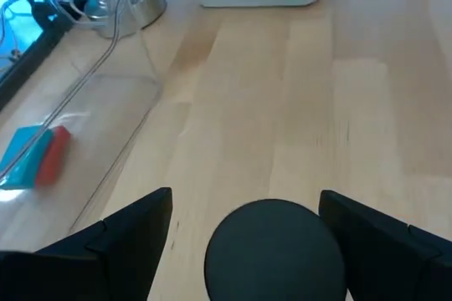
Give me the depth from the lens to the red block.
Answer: ~26.4 cm.
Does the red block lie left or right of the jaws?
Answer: Left.
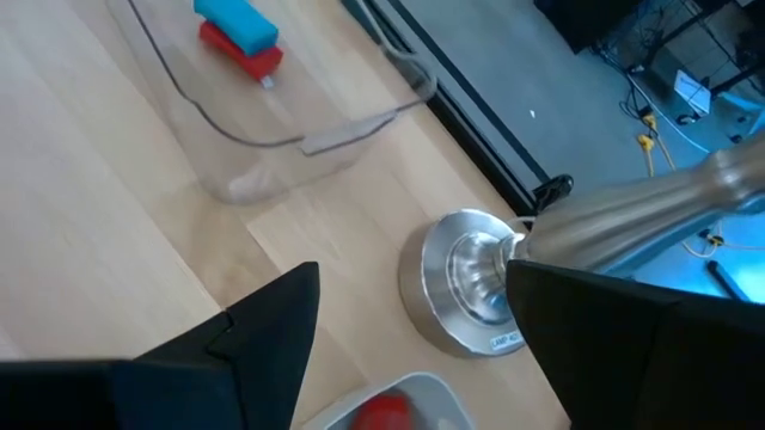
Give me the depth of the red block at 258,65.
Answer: ~32.8 cm.
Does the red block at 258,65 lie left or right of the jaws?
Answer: Left.
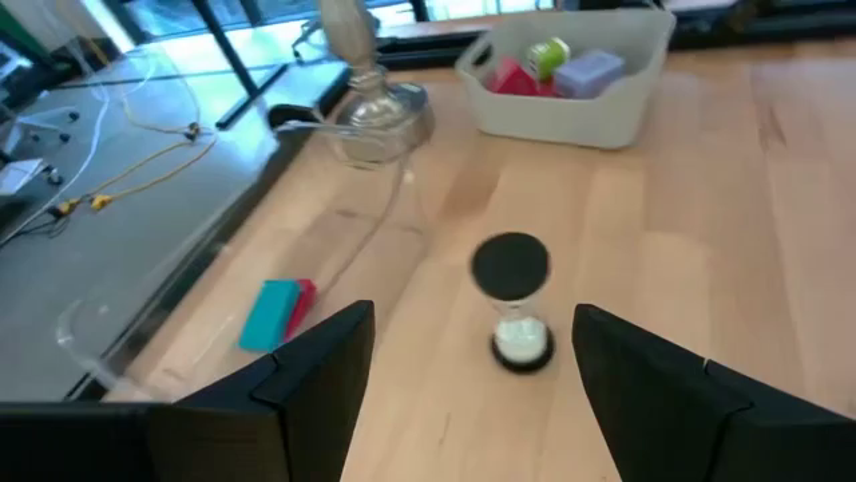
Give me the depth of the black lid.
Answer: ~25.1 cm.
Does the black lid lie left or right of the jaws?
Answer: Right.
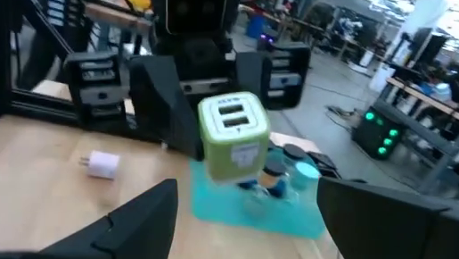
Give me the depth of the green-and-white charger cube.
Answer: ~14.5 cm.
